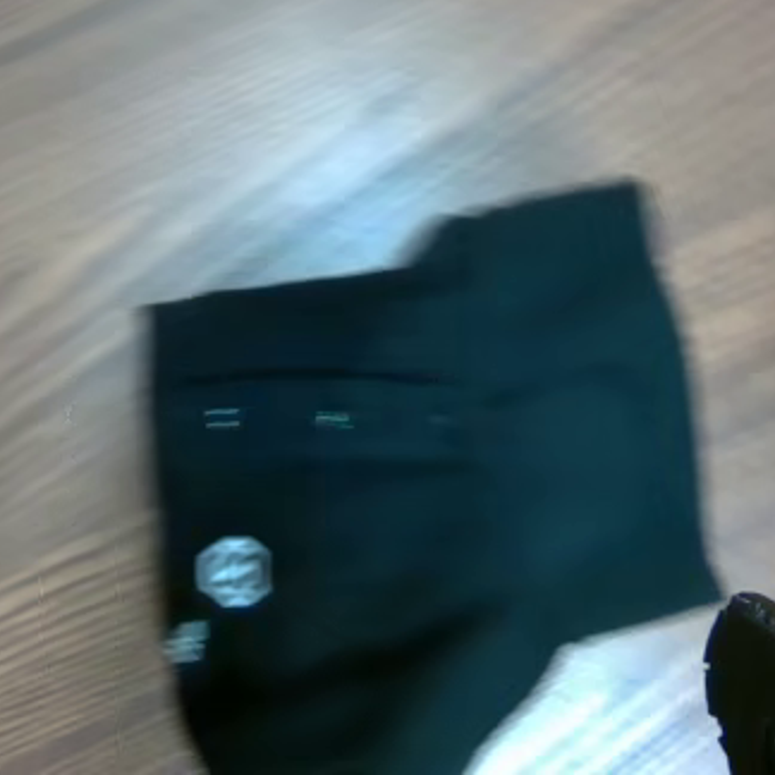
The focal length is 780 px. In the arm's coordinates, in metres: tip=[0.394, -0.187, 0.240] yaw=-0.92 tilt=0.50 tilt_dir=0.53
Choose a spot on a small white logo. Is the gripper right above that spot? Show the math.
Small white logo: at (235, 560)
Spot straight below the gripper: (308, 449)
Error right in the image: about -0.030 m
Error up in the image: about -0.046 m
Image right, in the arm's axes = (cos(yaw), sin(yaw)) = (cos(-0.92), sin(-0.92)) = (0.606, -0.796)
Image up, in the arm's axes = (-sin(yaw), cos(yaw)) = (0.796, 0.606)
Move = error right * image right + error up * image up = -0.030 * (0.606, -0.796) + (-0.046) * (0.796, 0.606) = (-0.055, -0.004) m
New position = tip + move = (0.394, -0.187) + (-0.055, -0.004) = (0.339, -0.191) m
Length of the move = sqrt((-0.055)^2 + (-0.004)^2) = 0.055 m
Lined up (within 0.02 m)? 0.055 >= 0.02, so no
